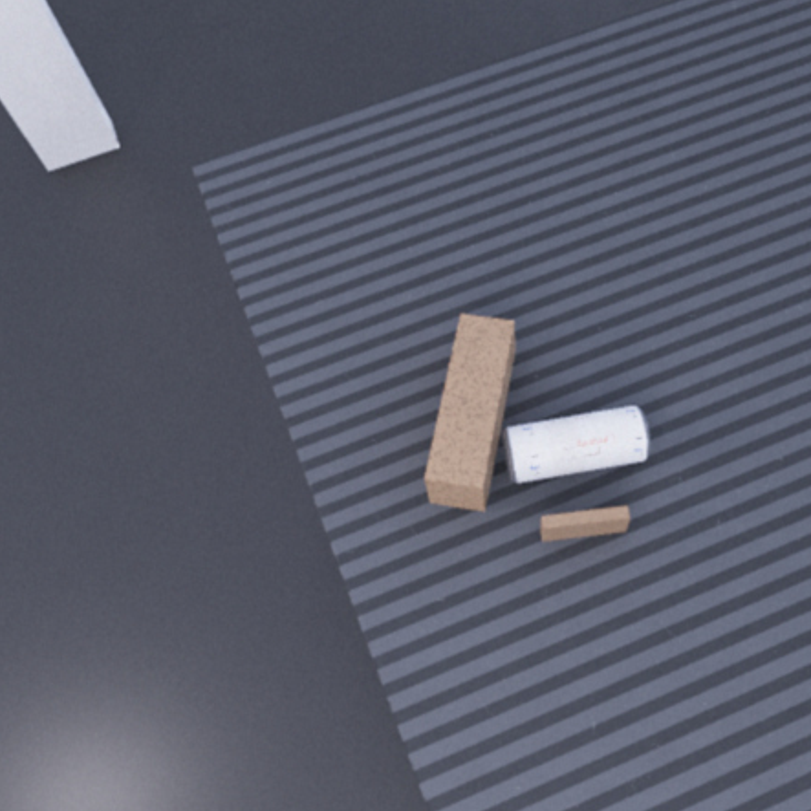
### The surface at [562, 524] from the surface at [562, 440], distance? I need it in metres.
~0.079 meters

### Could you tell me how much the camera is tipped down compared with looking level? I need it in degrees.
~62°

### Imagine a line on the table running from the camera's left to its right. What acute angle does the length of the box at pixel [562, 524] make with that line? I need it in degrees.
~5°

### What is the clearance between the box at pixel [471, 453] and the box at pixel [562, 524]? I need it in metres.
~0.056 meters

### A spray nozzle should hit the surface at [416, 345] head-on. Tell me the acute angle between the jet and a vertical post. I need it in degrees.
~0°

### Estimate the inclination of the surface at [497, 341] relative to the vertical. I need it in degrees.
~90°

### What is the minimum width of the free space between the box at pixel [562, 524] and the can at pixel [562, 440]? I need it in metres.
~0.043 meters

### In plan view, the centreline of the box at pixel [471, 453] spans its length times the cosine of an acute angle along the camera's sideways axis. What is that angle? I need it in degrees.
~78°

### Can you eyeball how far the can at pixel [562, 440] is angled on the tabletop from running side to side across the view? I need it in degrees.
~8°

